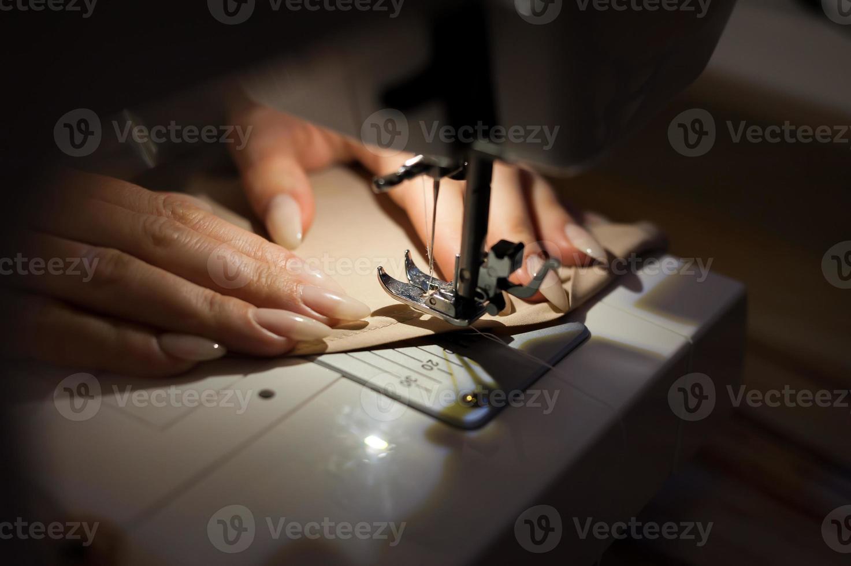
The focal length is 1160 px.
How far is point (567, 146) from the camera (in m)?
0.211
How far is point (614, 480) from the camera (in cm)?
24.7
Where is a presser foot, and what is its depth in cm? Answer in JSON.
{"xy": [449, 296], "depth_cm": 25.0}
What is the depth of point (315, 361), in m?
0.248
